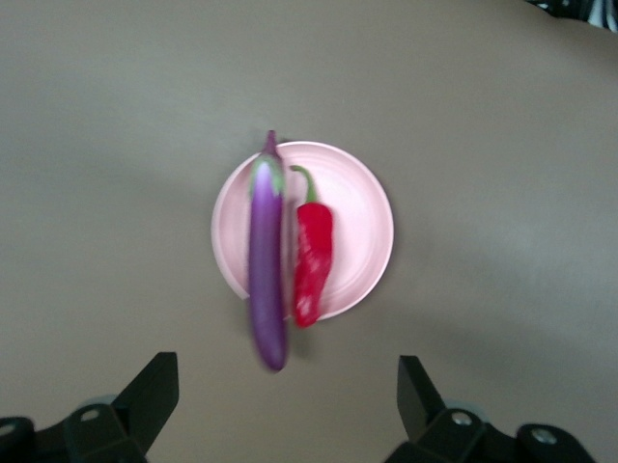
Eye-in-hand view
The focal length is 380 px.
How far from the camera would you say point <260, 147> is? Looks like 0.432m.
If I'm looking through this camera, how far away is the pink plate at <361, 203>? Roughly 0.420m.
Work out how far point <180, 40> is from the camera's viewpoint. Its depth is about 0.425m.
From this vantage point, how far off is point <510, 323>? That's 0.430m.
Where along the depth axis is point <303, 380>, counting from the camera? Approximately 0.460m.
